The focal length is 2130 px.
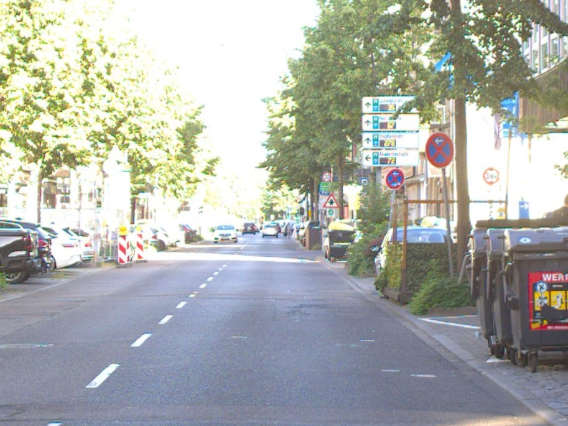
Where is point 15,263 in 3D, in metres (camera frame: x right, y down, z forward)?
(-5.95, 1.13, 47.18)

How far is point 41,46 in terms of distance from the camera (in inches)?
1810

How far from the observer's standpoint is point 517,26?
3392cm

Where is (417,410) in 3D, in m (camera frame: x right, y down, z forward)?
(1.12, 1.63, 17.74)

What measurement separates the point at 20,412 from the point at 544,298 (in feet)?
20.5

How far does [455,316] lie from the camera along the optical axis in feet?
110

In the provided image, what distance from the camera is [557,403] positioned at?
60.5 ft

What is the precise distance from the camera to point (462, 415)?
688 inches

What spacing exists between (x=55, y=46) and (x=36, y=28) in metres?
0.58

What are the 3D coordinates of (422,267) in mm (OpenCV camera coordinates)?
(2485, 968, 38268)

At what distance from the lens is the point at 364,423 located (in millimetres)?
16481

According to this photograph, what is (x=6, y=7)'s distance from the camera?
46495mm

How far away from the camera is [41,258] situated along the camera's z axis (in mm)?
48913

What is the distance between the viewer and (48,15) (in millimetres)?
47121
